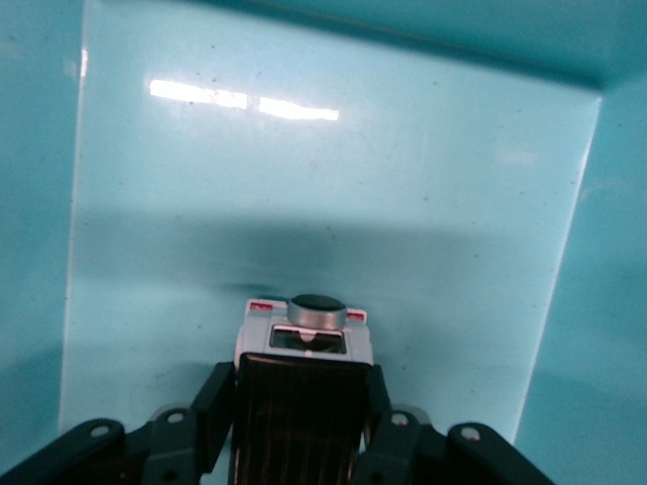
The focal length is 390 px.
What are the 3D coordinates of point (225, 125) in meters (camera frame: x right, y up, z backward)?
(-0.040, 0.048, -0.157)

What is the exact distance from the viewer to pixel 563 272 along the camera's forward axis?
0.182 meters

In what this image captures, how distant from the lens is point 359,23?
153mm

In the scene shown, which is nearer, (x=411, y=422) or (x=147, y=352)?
(x=411, y=422)

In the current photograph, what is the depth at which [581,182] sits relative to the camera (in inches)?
7.02

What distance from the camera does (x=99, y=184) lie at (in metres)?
0.155

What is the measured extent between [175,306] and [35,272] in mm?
52

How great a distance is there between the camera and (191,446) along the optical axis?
10.2 centimetres

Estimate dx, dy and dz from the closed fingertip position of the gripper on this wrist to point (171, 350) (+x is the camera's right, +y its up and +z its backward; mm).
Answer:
(-57, 14, -6)

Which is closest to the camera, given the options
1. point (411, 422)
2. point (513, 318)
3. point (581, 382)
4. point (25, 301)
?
point (411, 422)

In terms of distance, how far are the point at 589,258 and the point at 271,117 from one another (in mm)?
150

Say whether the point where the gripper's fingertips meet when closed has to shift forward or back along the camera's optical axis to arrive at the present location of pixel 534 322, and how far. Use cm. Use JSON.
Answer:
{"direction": "forward", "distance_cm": 2.5}

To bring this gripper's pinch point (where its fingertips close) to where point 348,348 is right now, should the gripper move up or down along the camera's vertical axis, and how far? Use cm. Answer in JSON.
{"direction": "up", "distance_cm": 2.3}

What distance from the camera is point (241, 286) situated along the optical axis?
0.554 feet

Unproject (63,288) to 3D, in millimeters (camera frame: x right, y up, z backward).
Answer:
(-108, -18, -159)

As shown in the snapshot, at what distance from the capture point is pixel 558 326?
181 millimetres

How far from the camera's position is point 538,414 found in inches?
7.31

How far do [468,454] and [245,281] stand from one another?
10.7 cm

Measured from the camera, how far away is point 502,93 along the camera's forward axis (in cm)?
16.7

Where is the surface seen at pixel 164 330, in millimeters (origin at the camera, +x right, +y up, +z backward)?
(-70, -37, -168)

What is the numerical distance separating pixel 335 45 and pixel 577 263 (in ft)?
0.467

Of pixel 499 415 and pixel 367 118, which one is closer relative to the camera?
pixel 367 118

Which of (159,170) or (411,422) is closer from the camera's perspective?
(411,422)

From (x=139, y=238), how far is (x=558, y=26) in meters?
0.178

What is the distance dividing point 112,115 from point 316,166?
0.270 ft

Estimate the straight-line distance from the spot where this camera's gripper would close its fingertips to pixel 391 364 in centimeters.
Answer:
4.6

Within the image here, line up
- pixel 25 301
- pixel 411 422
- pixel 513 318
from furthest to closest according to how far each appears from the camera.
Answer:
pixel 513 318 > pixel 25 301 > pixel 411 422
